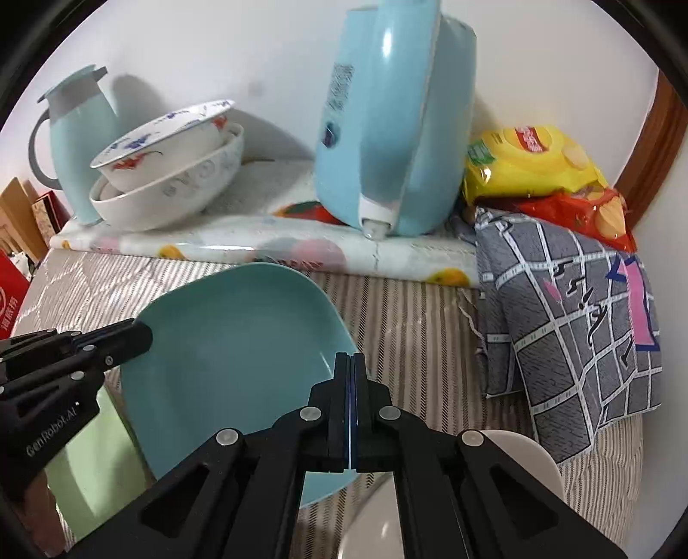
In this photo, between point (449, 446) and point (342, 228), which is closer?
point (449, 446)

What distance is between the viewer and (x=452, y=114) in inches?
5.94

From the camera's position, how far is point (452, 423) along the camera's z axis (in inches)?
6.02

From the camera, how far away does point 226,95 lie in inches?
9.59

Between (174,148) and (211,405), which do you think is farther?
(174,148)

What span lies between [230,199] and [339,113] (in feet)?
0.534

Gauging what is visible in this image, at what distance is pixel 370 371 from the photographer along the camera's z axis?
0.561 ft

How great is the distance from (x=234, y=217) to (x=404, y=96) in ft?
0.644

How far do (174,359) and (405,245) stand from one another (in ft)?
0.593

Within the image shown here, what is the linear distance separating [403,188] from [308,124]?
0.215 metres

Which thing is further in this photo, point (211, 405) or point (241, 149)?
point (241, 149)

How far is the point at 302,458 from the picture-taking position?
0.064m

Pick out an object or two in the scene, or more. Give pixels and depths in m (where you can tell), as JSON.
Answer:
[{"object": "blue kettle", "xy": [387, 128], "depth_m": 0.108}, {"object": "teal plate", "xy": [241, 344], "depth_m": 0.150}, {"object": "green plate", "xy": [94, 464]}]

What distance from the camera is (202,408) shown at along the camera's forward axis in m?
0.130

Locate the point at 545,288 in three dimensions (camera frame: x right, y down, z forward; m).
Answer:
(0.130, -0.003, 0.141)

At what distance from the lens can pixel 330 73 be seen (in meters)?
0.228

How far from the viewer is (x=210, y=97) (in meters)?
0.242

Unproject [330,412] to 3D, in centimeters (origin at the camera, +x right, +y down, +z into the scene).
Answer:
(-0.6, 3.9, 8.1)
